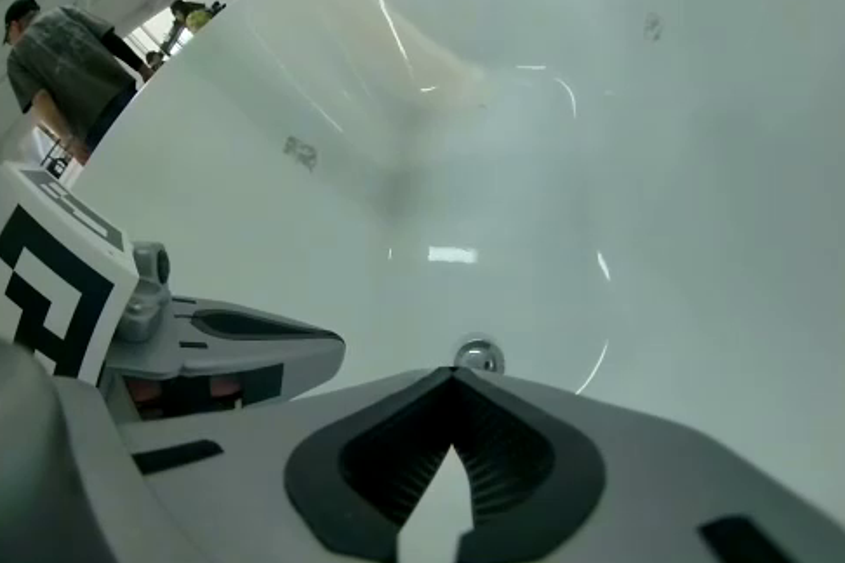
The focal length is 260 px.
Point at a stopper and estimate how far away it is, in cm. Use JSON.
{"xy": [480, 358], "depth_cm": 32.1}
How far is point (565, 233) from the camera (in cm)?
35.0
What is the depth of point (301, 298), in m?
0.321
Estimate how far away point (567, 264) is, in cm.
33.1
